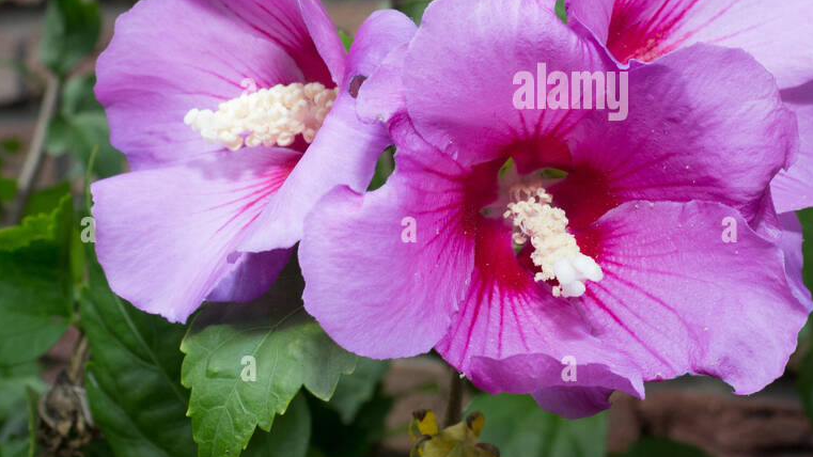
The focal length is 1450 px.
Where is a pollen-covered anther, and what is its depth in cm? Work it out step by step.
Pixel: (265, 115)
Edge pixels: (186, 124), (333, 104)
Size in pixels = sqrt((333 - 186)**2 + (124 - 104)**2) = 148 px
Physical size ~ 2.8 cm
Distance from the camera = focal length * physical size / size in pixels = 1450 * 2.8 / 148 = 27.4 cm
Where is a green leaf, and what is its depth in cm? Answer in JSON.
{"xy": [166, 422], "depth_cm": 31.6}
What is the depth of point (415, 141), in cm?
24.8
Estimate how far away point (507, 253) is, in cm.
27.3
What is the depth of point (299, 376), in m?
0.259
